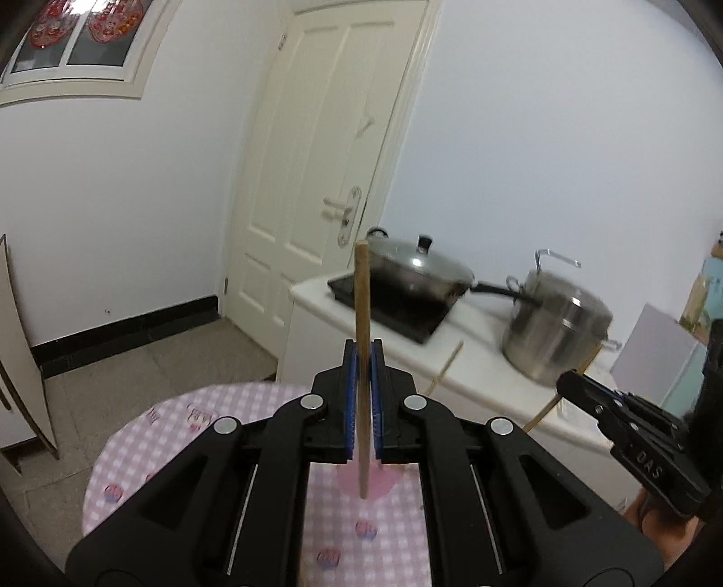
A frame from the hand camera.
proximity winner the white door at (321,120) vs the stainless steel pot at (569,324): the stainless steel pot
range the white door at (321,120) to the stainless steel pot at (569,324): 120 centimetres
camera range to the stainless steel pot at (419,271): 62 centimetres
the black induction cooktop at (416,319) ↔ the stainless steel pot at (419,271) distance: 11 centimetres
